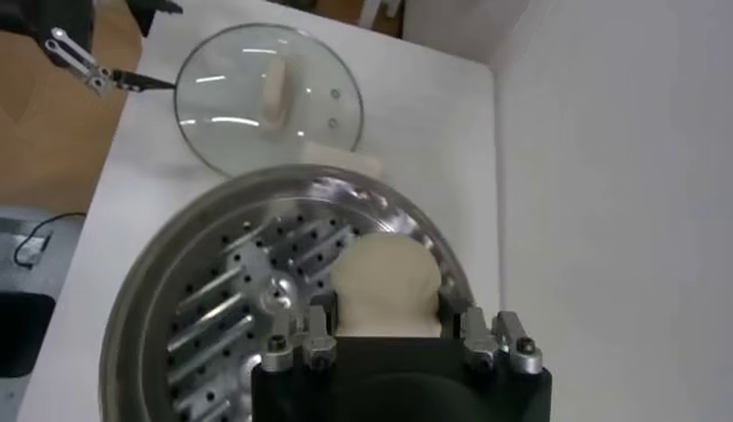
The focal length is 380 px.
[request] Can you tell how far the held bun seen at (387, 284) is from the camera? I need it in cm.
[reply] 21.5
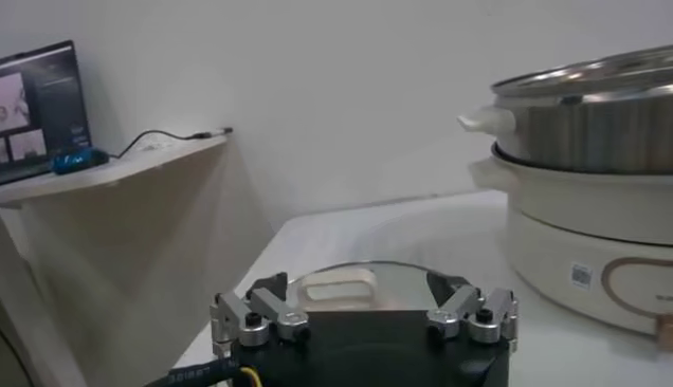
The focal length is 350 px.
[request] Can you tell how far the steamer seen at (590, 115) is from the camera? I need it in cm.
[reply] 25.8
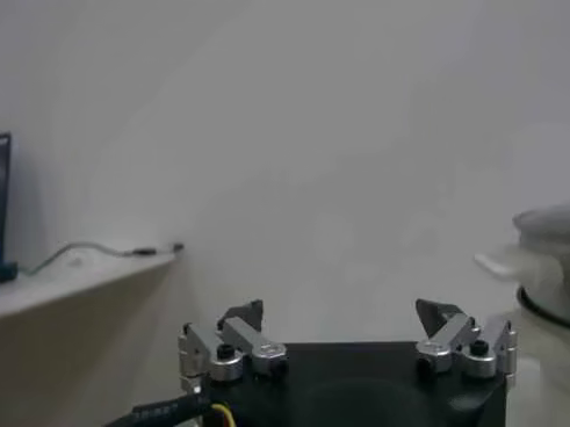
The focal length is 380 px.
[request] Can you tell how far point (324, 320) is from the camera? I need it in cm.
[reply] 65.3
